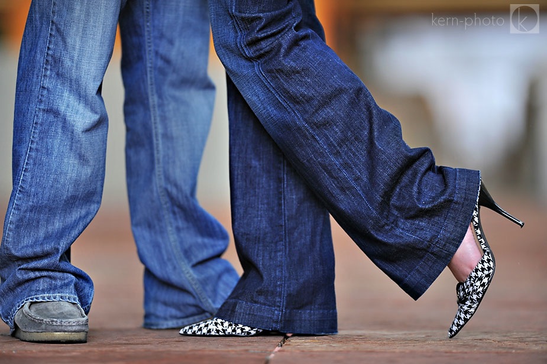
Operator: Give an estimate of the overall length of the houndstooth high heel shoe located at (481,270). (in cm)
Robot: approximately 21.8 centimeters
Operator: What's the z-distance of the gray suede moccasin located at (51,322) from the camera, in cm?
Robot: approximately 160.2 centimeters
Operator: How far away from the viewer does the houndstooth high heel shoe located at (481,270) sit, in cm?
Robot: approximately 159.5 centimeters
